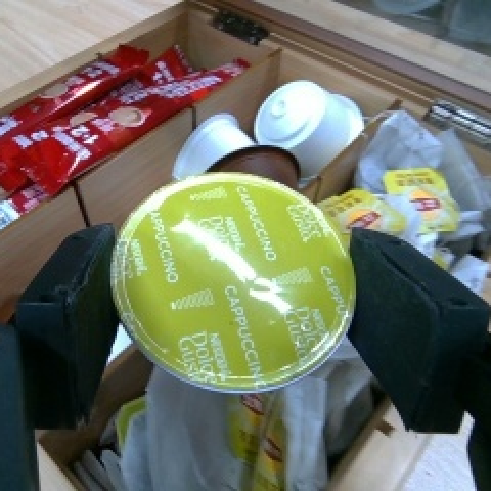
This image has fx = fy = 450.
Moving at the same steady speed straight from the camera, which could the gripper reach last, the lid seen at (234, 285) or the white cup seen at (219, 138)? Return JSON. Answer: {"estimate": "the white cup"}
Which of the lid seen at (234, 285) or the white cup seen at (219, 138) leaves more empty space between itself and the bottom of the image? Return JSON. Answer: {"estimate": "the white cup"}
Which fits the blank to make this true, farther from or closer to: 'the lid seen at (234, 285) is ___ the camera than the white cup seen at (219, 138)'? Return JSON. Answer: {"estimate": "closer to"}
